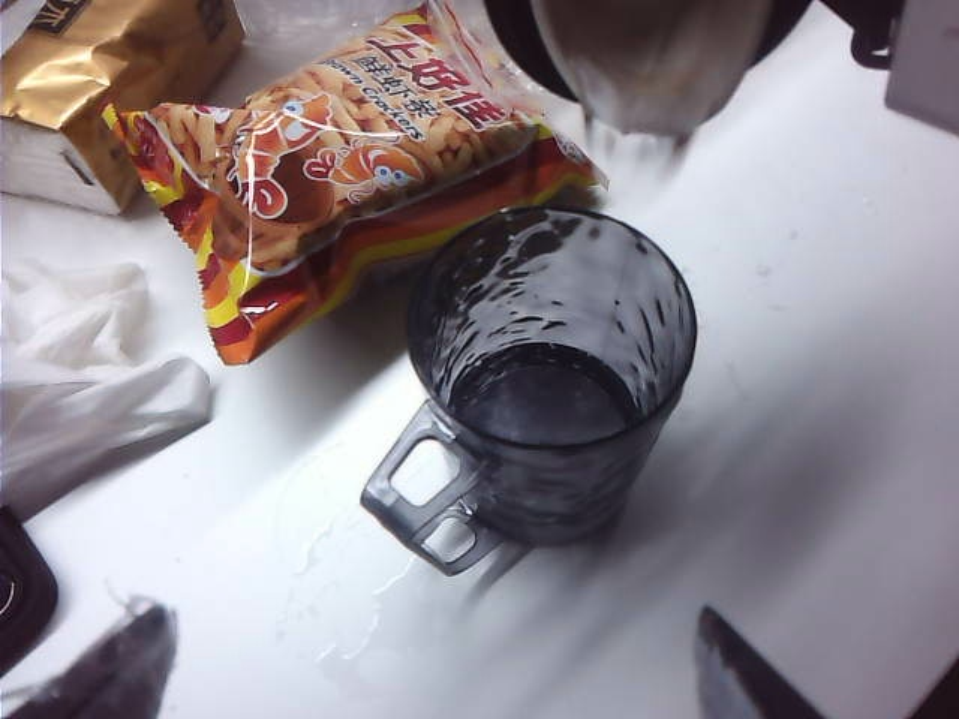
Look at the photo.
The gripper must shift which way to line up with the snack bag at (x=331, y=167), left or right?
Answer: Left!
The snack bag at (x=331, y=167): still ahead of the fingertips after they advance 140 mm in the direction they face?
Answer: yep
